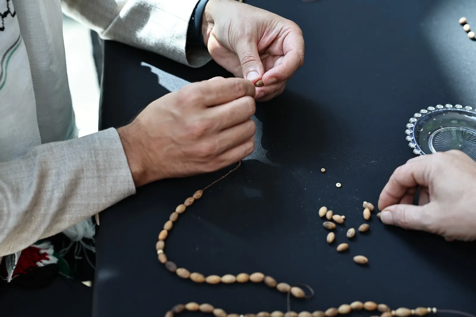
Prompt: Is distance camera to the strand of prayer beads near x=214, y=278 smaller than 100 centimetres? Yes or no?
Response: Yes.

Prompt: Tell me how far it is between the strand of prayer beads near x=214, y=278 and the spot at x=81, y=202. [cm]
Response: 18.7 centimetres.

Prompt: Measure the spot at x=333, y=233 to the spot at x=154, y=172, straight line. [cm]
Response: 22.2 centimetres.

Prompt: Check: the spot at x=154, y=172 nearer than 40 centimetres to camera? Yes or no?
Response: No.

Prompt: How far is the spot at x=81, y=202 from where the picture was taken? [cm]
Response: 77.1 centimetres.

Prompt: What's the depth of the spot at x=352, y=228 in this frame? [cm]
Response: 75.4 centimetres.

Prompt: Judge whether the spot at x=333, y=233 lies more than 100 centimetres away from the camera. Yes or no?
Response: No.

